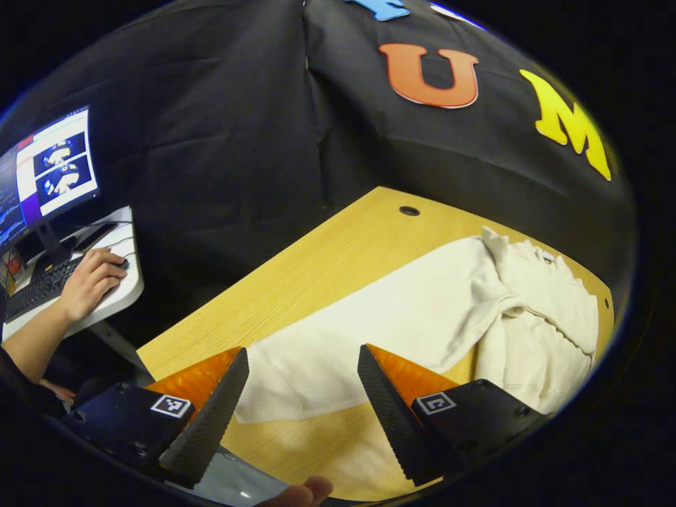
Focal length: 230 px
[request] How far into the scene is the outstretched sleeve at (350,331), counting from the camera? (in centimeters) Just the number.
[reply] 25.8
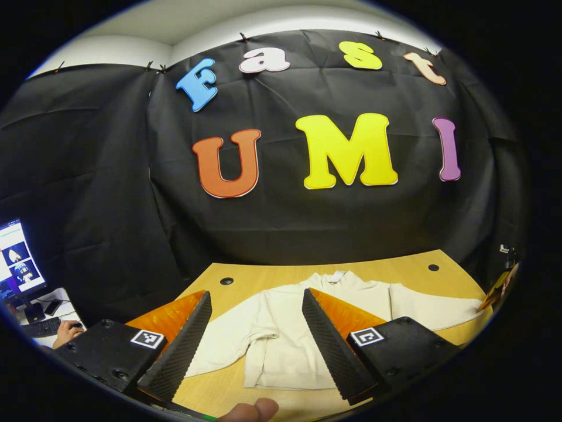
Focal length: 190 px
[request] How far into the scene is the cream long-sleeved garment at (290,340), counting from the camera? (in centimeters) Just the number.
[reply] 32.8
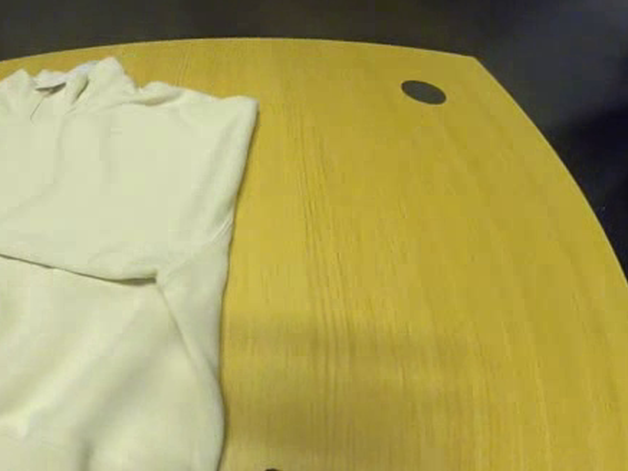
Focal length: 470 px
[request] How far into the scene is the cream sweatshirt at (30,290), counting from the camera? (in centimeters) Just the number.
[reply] 27.8
